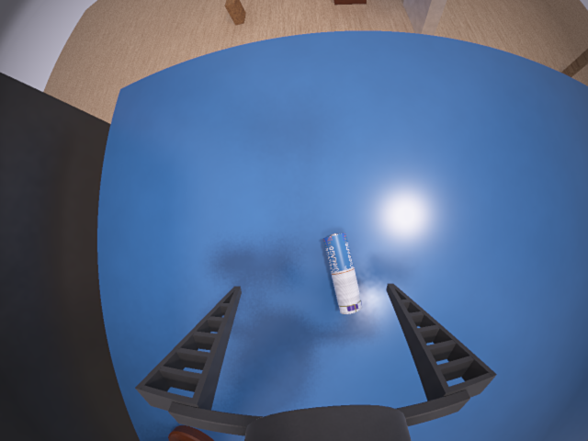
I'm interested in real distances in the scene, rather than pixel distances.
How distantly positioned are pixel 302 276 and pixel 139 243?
0.212 metres

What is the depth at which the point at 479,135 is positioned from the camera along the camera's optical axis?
0.198 meters

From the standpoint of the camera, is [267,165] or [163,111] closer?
[267,165]

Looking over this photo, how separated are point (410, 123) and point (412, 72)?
0.071 metres

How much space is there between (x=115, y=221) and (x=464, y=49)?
0.530 metres

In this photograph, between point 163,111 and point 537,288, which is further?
point 163,111

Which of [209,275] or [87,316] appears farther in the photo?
[87,316]

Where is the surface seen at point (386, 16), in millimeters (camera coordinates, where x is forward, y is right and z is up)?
(1089, 595, 1317)

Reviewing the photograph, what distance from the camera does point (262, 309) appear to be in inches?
9.07

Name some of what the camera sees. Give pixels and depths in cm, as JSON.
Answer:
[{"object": "battery", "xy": [343, 273], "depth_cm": 19.8}]

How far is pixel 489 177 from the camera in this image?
0.194 metres

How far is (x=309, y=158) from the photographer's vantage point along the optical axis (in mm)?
231

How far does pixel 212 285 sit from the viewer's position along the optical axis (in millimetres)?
242

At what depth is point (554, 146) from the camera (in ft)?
0.565

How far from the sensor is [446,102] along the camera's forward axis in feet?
0.679

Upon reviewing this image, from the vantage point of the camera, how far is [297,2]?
1211 millimetres

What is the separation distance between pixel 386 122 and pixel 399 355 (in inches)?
9.24

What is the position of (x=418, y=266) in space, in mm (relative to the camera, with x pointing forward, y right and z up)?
(205, 117, -44)
